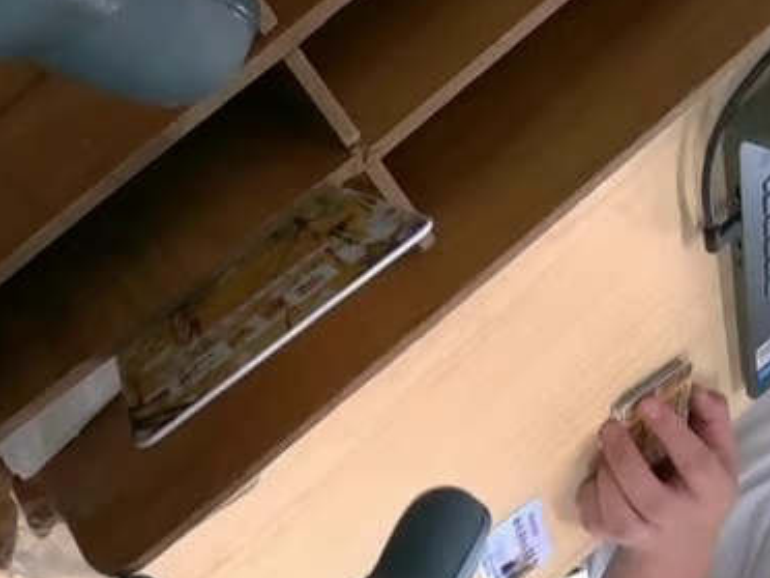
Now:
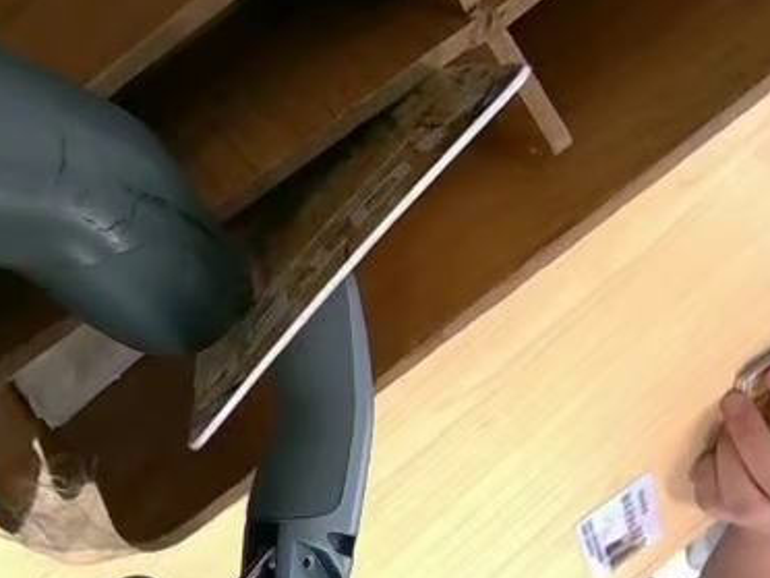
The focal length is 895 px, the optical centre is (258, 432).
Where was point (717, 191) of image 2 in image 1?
[583, 243]
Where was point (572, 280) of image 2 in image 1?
[456, 323]
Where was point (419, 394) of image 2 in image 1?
[319, 428]
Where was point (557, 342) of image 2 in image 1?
[445, 379]
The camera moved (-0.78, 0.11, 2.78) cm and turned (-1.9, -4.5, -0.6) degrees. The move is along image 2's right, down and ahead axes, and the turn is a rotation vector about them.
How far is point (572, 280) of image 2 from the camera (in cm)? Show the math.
Same point in image 1: (456, 323)
Lens distortion: small
Corrected for the turn = (456, 323) rotated by (1.9, 4.5, 0.6) degrees = (534, 293)
Disparity in x = 534 - 572 = -38 px
Pixels from centre = 534 - 258 = 276 px
Depth = (focal length * move right - pixels from centre * move ahead) / disparity = (895 * (-0.78) - 276 * 2.78) / (-38) = (-698.1 - 767.28) / (-38) = -1465.38 / (-38) = 38.6 cm
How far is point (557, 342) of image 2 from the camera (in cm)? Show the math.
Same point in image 1: (445, 379)
Lens distortion: small
Corrected for the turn = (445, 379) rotated by (1.9, 4.5, 0.6) degrees = (521, 350)
Disparity in x = 521 - 557 = -36 px
Pixels from centre = 521 - 258 = 263 px
Depth = (focal length * move right - pixels from centre * move ahead) / disparity = (895 * (-0.78) - 263 * 2.78) / (-36) = (-698.1 - 731.14) / (-36) = -1429.24 / (-36) = 39.7 cm
